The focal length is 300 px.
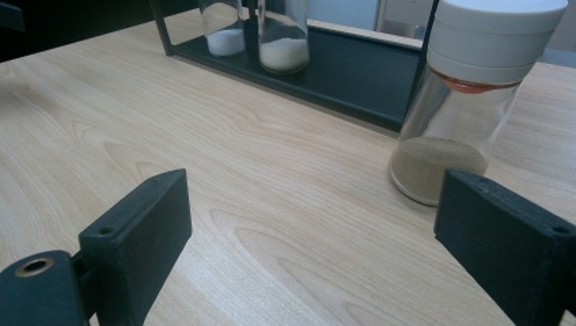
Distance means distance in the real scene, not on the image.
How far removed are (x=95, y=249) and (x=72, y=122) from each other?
35.5 cm

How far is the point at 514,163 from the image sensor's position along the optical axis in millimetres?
270

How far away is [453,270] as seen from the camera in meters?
0.193

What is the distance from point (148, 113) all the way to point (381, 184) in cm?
27.5

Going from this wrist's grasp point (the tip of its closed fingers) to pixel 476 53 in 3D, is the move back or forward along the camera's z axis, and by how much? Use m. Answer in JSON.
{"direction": "forward", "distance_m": 0.042}

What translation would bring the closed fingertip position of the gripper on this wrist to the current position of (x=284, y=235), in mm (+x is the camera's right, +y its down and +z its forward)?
(-11, 47, 104)

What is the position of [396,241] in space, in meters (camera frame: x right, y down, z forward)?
(0.078, 0.056, 0.212)

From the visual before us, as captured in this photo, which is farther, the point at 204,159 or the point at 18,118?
the point at 18,118

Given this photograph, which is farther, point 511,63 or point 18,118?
point 18,118

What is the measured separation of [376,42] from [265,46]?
0.206 m

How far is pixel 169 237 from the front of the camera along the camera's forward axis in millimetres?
81

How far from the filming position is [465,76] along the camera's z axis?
0.164 meters

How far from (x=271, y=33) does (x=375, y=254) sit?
11.20 inches

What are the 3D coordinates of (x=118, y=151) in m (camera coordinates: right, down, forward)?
(-0.170, -0.012, 0.297)

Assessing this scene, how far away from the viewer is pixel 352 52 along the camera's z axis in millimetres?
450

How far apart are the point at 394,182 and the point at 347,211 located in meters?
0.047

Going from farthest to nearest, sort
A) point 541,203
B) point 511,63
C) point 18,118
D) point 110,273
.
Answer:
point 18,118 > point 541,203 > point 511,63 > point 110,273

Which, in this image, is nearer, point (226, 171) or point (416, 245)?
point (416, 245)

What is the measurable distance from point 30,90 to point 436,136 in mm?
500

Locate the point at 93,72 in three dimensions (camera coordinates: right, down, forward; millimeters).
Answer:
(-295, -137, 445)

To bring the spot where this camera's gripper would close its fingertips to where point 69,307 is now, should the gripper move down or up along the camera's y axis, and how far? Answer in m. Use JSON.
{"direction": "down", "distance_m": 0.017}

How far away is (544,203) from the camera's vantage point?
235mm

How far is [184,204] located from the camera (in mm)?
91

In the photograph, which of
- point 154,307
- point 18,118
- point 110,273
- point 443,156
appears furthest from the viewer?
point 18,118

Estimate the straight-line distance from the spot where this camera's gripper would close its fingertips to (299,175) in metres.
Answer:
0.152

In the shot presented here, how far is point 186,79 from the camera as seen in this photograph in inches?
16.56

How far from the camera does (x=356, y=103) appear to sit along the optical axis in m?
0.329
